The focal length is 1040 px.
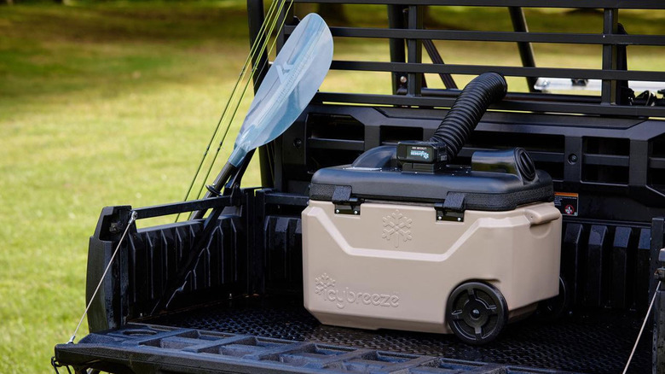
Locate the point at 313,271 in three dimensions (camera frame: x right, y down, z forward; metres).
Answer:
(-0.05, 0.24, 2.95)

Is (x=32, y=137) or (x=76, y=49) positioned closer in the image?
(x=32, y=137)

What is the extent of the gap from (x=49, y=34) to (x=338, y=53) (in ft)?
21.5

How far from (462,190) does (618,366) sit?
23.4 inches

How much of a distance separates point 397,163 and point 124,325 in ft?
2.98

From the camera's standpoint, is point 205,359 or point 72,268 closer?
point 205,359

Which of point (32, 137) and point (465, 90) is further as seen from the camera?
point (32, 137)

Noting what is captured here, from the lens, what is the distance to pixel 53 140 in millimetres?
12938

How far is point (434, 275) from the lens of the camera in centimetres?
276

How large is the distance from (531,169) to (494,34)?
51 centimetres

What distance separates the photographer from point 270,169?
369 centimetres

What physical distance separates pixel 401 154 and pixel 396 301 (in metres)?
0.40

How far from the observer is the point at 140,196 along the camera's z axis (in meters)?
9.62

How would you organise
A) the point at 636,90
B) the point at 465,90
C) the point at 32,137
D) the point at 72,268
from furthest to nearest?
the point at 32,137
the point at 72,268
the point at 636,90
the point at 465,90

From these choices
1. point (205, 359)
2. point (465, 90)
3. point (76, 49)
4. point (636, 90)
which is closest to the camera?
point (205, 359)

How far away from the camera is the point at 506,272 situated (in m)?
2.71

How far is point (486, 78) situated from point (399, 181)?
1.74 ft

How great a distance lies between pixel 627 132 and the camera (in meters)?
3.00

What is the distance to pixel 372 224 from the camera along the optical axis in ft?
9.25

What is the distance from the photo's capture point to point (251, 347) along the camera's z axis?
2678mm

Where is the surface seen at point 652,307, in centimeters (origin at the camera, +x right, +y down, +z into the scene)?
(80, 30, 258)

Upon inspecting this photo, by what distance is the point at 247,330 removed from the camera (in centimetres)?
309

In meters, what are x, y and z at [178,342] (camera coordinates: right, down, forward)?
(-0.40, 0.41, 2.71)
